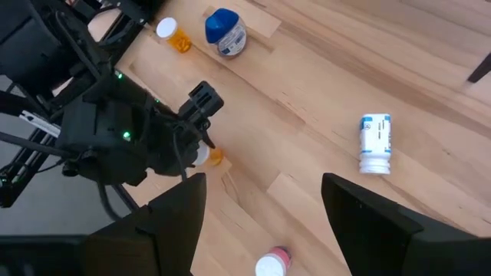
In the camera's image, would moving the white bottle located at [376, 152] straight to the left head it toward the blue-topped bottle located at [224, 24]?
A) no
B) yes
B
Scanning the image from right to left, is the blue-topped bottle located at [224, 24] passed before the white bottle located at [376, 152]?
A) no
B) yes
A
